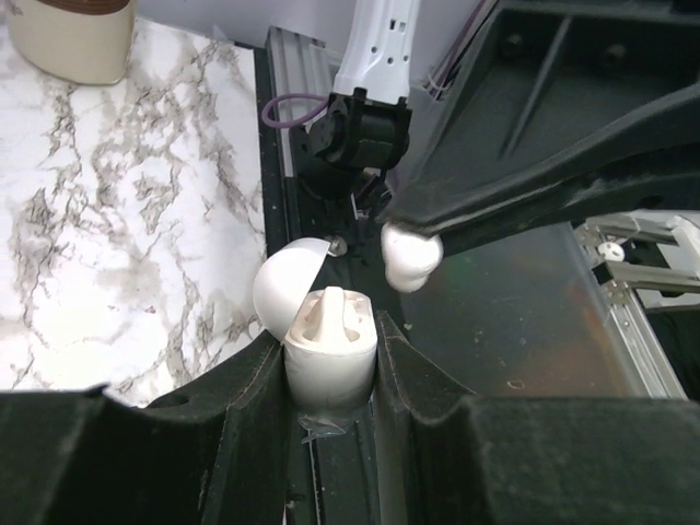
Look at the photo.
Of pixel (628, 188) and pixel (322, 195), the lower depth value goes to pixel (628, 188).
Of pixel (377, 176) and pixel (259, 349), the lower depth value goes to pixel (259, 349).
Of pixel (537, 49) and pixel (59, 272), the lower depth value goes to pixel (537, 49).
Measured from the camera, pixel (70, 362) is 332 mm away.
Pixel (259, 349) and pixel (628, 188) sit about 117 mm from each other.
